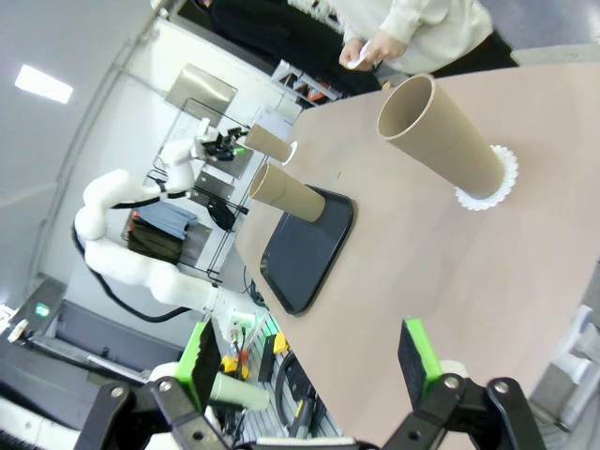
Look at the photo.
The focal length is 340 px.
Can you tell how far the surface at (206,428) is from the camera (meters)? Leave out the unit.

0.080

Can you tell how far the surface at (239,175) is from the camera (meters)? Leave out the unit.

4.526

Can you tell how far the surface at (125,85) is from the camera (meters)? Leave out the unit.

3.739

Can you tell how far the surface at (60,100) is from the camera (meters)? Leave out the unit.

2.525

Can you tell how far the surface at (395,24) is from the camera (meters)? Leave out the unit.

0.643

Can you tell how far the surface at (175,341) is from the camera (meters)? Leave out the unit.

4.604

